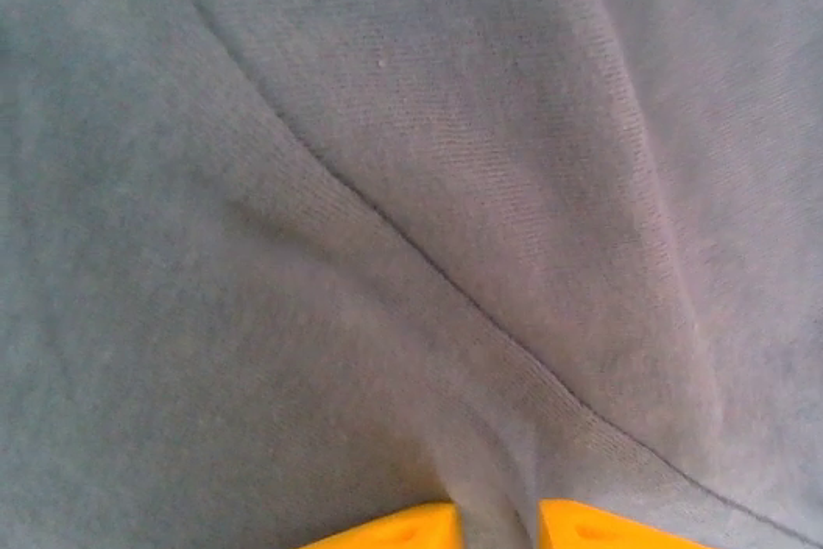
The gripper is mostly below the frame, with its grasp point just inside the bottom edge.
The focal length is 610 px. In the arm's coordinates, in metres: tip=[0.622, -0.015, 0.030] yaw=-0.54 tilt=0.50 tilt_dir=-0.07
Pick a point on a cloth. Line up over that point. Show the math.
Cloth: at (493, 219)
Spot straight below the gripper: (495, 531)
Gap right in the image ≈ -0.002 m
Gap up in the image ≈ 0.048 m
Image right, in the arm's axes = (cos(yaw), sin(yaw)) = (cos(-0.54), sin(-0.54)) = (0.858, -0.514)
Image up, in the arm's axes = (-sin(yaw), cos(yaw)) = (0.514, 0.858)
Move = gap right · image right + gap up · image up = -0.002 · (0.858, -0.514) + 0.048 · (0.514, 0.858) = (0.023, 0.042) m
Target = tip + move = (0.622, -0.015) + (0.023, 0.042) = (0.645, 0.027) m
Length of the move = √(0.023² + 0.042²) = 0.048 m
Lined up before moving (within 0.02 m)? 0.048 ≥ 0.02, so no
